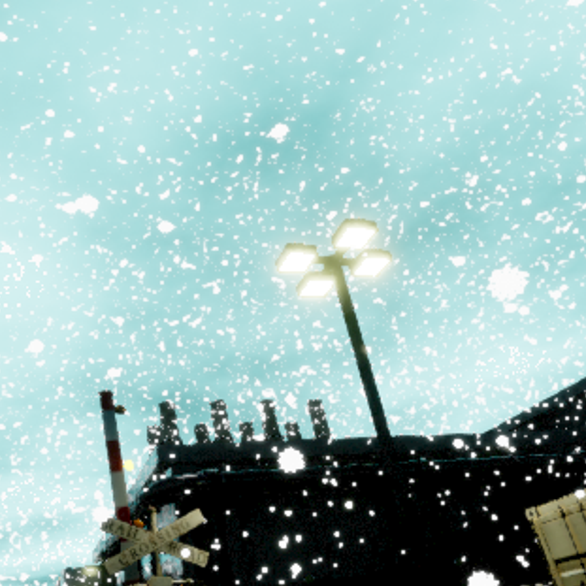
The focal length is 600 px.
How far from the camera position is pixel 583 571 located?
9711 mm

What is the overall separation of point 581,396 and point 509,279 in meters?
44.4

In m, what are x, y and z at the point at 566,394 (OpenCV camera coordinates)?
(17.86, 7.45, 43.34)

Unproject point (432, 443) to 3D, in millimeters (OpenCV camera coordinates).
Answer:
(6263, 7415, 28938)

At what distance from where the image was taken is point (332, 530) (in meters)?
25.4

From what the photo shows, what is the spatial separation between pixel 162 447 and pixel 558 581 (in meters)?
16.5

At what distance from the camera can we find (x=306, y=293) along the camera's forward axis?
14.0 meters

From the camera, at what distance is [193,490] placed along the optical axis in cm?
2231

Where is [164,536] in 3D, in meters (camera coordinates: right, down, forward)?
(-2.31, 4.38, 10.00)

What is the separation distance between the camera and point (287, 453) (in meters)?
3.34

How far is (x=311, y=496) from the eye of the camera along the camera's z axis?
25.9m

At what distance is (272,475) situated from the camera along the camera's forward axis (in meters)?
23.9

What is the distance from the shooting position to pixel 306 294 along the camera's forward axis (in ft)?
46.1

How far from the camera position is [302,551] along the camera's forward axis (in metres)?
24.3

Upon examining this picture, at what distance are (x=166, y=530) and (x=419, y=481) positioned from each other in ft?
62.2
